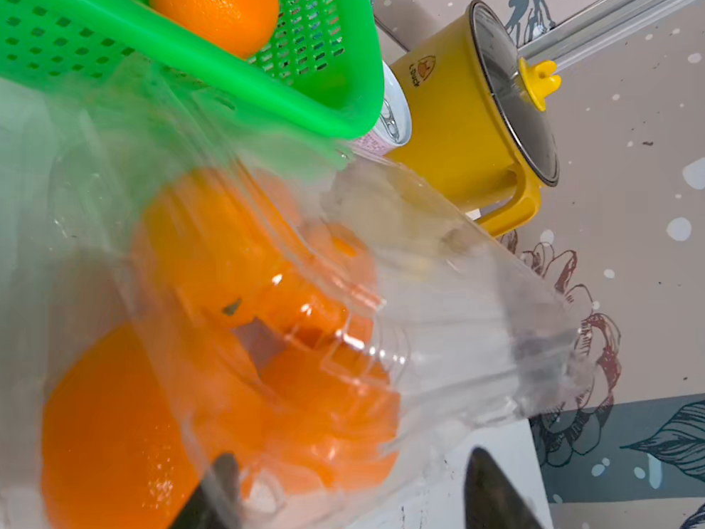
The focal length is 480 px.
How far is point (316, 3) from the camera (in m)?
0.29
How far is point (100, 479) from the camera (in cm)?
13.7
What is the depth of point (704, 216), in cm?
50.4
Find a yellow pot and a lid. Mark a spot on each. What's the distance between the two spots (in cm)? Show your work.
Yellow pot: at (482, 147), depth ~ 38.8 cm
Lid: at (496, 49), depth ~ 40.9 cm
Gap across the image ~ 8.2 cm
Depth gap = 40.9 - 38.8 = 2.1 cm
Straight-line distance = sqrt(gap across the image**2 + depth gap**2) = sqrt(8.2**2 + 2.1**2) = 8.5 cm
